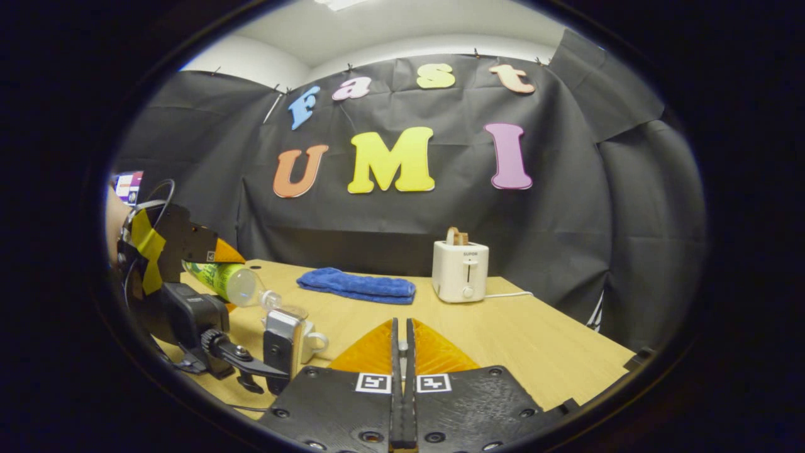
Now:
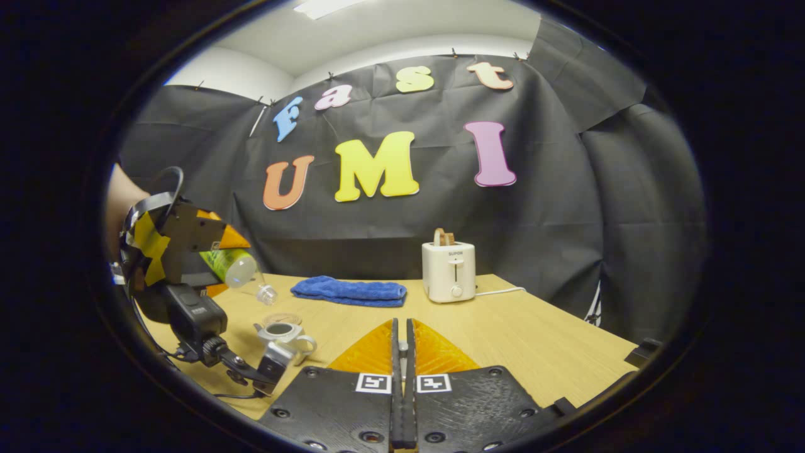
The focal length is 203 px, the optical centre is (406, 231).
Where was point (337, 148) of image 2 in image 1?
[353, 139]
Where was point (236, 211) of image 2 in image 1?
[244, 196]
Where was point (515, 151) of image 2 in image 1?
[532, 155]
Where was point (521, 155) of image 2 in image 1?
[538, 160]
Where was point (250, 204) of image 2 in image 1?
[259, 190]
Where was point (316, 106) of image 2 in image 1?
[333, 96]
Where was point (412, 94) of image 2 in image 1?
[432, 90]
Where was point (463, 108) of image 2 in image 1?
[483, 108]
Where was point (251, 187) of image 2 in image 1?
[262, 173]
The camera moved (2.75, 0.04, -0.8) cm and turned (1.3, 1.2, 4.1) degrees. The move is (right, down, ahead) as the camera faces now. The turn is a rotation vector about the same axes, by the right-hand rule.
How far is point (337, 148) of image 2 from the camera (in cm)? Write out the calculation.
In image 1: (353, 139)
Lens distortion: too large to triangulate
Depth by eye: about 82.2 cm
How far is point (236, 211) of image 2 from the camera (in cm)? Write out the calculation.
In image 1: (244, 196)
Lens distortion: too large to triangulate
Depth by eye: about 90.0 cm
